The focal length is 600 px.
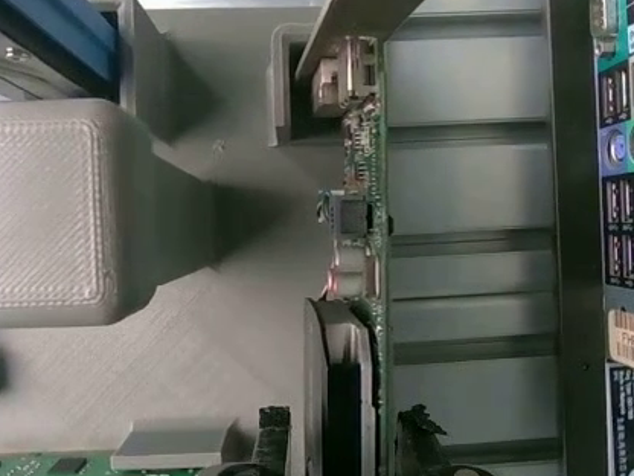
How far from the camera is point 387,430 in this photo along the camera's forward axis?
0.465ft

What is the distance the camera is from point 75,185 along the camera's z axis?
0.073m

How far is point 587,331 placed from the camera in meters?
0.207

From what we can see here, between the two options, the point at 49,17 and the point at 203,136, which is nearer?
the point at 49,17

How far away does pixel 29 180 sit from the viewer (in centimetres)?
7.3

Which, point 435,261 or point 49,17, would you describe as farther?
point 435,261

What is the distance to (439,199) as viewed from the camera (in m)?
0.222

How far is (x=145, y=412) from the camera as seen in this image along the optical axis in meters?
0.214

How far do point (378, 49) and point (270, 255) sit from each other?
0.324 feet

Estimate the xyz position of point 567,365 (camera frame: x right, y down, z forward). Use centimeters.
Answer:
(8.8, 4.5, 20.8)

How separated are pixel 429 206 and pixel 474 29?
2.66 inches

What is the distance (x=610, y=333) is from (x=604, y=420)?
1.26 inches

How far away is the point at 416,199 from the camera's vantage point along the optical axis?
8.73 inches

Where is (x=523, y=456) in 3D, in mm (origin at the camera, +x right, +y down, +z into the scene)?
(77, 82, 222)

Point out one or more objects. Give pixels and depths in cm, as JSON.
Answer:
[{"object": "gpu", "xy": [368, 200], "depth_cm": 14.6}]

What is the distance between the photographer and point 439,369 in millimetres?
222

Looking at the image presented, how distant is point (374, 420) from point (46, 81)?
0.379ft

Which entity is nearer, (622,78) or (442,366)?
(622,78)
